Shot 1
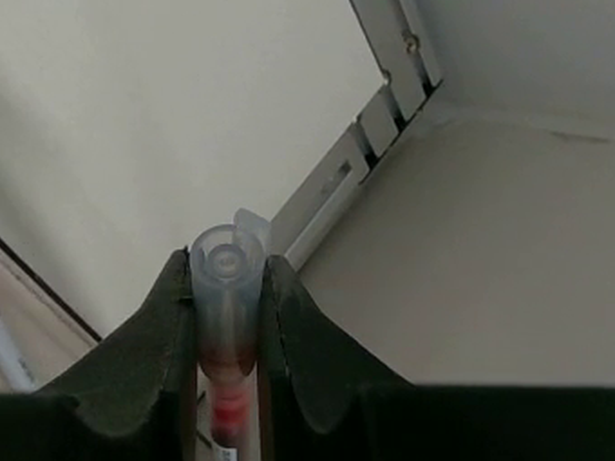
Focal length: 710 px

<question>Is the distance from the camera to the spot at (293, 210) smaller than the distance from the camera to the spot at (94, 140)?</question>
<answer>No</answer>
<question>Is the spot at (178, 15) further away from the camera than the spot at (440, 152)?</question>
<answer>No</answer>
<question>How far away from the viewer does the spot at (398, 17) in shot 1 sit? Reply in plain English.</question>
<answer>That's 15.2 inches.</answer>
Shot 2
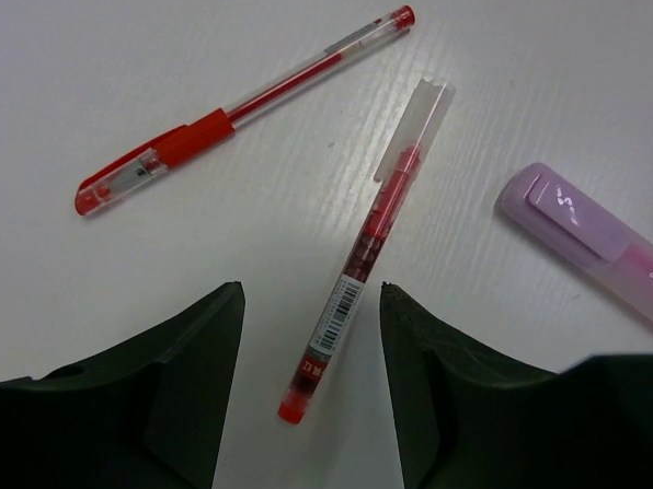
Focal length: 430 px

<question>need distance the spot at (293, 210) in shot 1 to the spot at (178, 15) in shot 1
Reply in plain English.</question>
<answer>That's roughly 4.8 inches.</answer>
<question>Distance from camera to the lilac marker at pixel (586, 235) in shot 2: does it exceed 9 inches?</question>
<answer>No</answer>
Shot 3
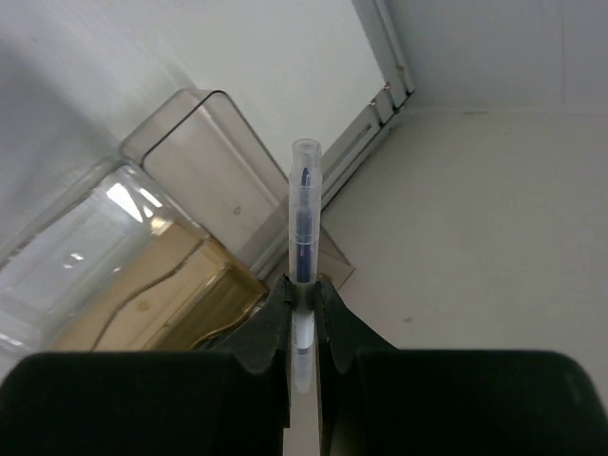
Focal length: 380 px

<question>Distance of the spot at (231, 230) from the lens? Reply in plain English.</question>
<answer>The camera is 14.0 inches from the spot at (231, 230).</answer>
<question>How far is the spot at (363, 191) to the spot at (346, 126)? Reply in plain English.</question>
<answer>Somewhere around 3.6 inches.</answer>
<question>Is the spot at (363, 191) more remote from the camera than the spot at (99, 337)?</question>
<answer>Yes</answer>
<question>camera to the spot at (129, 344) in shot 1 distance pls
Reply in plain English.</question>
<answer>I'd say 3.8 inches.</answer>
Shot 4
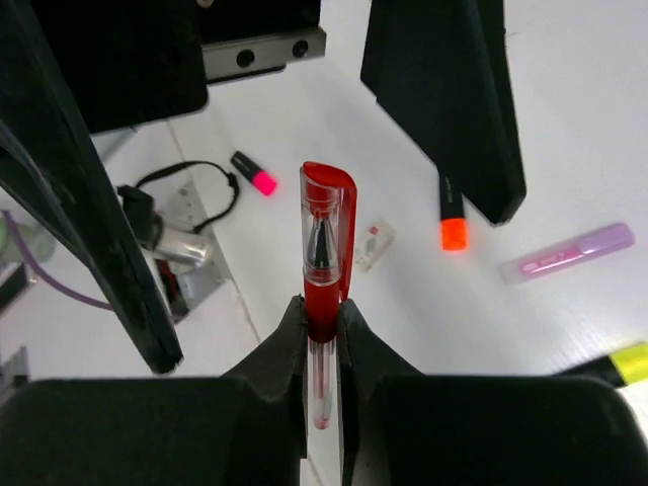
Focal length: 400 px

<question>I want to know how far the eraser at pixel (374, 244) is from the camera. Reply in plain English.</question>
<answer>I'd say 18.7 inches.</answer>
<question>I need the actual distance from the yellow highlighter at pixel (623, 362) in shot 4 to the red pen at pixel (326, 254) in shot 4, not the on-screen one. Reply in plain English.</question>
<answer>Looks like 14.2 inches.</answer>
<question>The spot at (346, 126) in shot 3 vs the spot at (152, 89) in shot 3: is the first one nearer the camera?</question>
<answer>No</answer>
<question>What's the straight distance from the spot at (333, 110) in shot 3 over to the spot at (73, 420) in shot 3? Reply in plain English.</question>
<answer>~15.5 inches</answer>
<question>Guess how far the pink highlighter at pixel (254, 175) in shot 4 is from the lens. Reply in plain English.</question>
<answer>Around 23.1 inches.</answer>
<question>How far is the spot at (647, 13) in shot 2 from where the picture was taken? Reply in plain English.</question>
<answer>That's 6.9 inches.</answer>
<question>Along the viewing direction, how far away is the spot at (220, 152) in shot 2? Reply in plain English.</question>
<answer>About 6.6 inches from the camera.</answer>
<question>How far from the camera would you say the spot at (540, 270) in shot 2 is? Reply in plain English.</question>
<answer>6.6 inches or so.</answer>
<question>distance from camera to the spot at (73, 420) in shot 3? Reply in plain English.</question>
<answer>About 1.2 inches from the camera.</answer>
